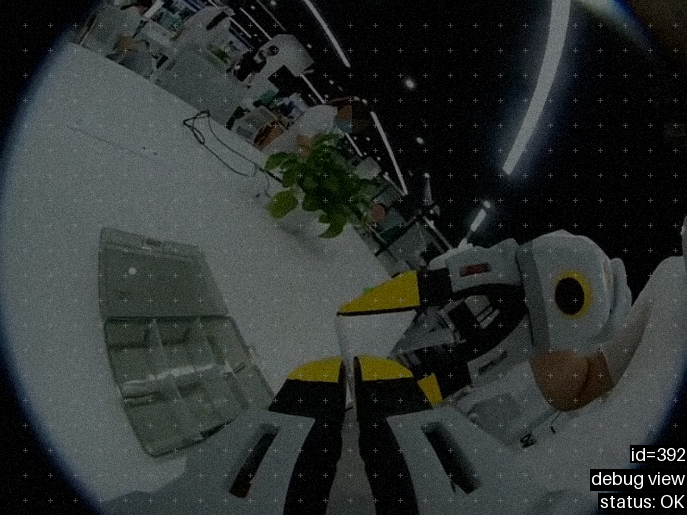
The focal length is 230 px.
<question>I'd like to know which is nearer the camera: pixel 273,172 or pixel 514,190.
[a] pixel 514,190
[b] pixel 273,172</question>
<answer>[b] pixel 273,172</answer>
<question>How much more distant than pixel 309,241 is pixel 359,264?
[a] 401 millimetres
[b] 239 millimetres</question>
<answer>[a] 401 millimetres</answer>
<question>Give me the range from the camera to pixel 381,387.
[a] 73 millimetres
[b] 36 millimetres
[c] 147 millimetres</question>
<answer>[a] 73 millimetres</answer>
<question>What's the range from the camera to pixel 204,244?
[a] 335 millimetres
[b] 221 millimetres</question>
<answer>[a] 335 millimetres</answer>
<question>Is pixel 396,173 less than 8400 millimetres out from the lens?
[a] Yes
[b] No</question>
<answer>[a] Yes</answer>
